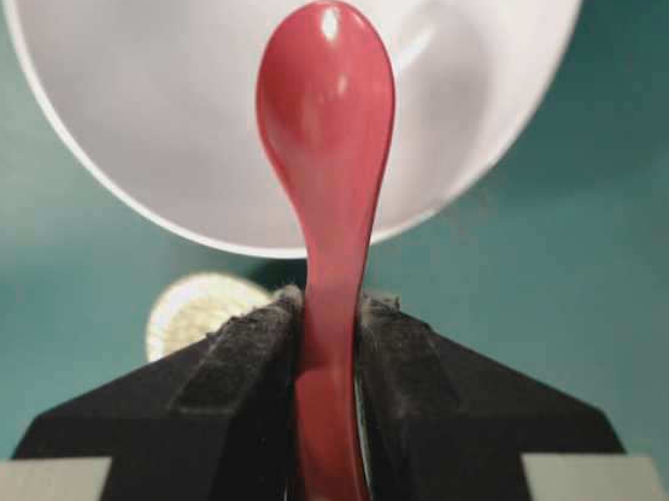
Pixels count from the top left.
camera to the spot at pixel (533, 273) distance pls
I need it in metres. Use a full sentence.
In camera coordinates, the spot at pixel (533, 273) has a depth of 0.259 m.
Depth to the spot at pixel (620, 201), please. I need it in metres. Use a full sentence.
Along the camera's viewing axis, the spot at pixel (620, 201) is 0.241 m out.
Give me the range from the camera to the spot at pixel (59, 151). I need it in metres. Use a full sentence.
The z-distance from the camera to the spot at pixel (59, 151) is 0.303 m.
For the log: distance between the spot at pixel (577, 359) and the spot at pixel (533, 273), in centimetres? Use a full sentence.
distance from the spot at pixel (577, 359) to the spot at pixel (533, 273) is roughly 3.4 cm
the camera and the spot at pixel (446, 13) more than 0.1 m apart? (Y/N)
Y.
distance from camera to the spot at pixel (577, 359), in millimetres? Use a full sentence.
Along the camera's viewing axis, the spot at pixel (577, 359) is 263 mm out.
